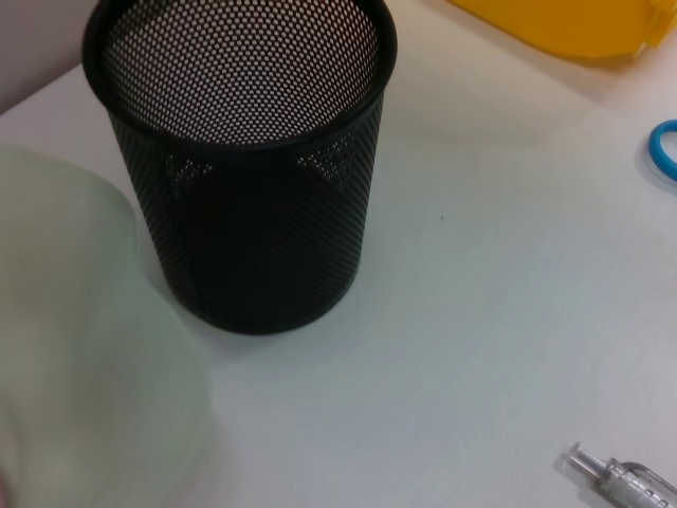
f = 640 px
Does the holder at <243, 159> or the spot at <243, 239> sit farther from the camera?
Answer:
spot at <243, 239>
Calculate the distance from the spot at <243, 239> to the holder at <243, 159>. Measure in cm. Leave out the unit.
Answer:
4.0
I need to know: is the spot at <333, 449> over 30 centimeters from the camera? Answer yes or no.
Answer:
No.
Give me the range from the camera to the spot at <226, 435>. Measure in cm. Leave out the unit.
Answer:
21.9
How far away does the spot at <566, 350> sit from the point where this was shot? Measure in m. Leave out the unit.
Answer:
0.242
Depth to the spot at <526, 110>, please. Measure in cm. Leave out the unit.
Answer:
30.7
